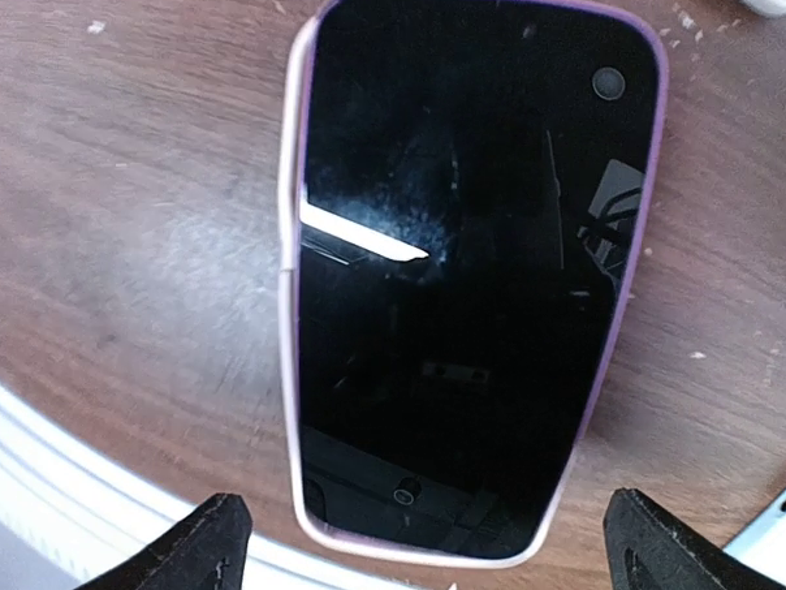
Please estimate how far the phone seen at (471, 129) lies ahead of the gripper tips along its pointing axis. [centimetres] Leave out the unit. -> 2.4
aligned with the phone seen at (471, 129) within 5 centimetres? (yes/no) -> no
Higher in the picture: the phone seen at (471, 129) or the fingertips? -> the phone seen at (471, 129)
